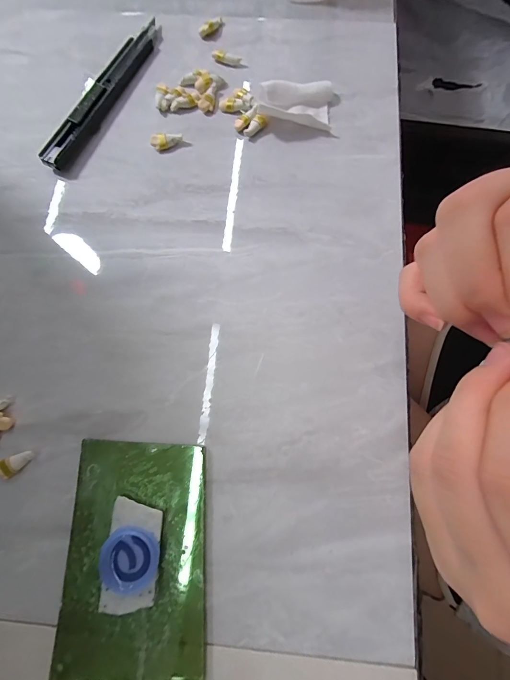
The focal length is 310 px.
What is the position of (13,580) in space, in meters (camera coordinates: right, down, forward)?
(-0.118, 0.117, 0.152)

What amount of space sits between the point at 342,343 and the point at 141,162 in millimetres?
178

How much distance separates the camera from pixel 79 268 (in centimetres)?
19.2

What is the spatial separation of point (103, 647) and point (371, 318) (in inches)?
8.21

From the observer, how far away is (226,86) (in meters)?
0.22

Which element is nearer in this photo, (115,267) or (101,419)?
(101,419)

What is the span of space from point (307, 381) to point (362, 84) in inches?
8.41

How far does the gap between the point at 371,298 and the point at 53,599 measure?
0.741ft

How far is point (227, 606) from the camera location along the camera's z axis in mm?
149

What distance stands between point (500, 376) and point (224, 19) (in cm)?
30.5

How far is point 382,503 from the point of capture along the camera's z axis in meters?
0.16

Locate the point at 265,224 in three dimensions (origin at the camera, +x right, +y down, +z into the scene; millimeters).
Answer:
(7, -73, 197)

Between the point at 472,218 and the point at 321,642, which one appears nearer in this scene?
the point at 472,218

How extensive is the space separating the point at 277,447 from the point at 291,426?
1.3 cm

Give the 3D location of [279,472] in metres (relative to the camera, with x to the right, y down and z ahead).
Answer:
(0.013, 0.069, 0.162)

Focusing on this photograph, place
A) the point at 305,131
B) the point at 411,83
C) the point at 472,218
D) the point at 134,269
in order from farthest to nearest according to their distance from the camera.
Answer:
the point at 411,83
the point at 305,131
the point at 134,269
the point at 472,218

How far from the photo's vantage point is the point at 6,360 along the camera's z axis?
0.18 m

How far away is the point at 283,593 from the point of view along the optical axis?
0.15m

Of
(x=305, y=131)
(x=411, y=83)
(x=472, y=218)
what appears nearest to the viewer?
(x=472, y=218)

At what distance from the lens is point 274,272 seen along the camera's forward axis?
0.19 m

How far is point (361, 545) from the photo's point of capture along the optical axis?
153 millimetres

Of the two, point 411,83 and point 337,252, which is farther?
point 411,83

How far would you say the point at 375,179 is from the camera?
0.20 m
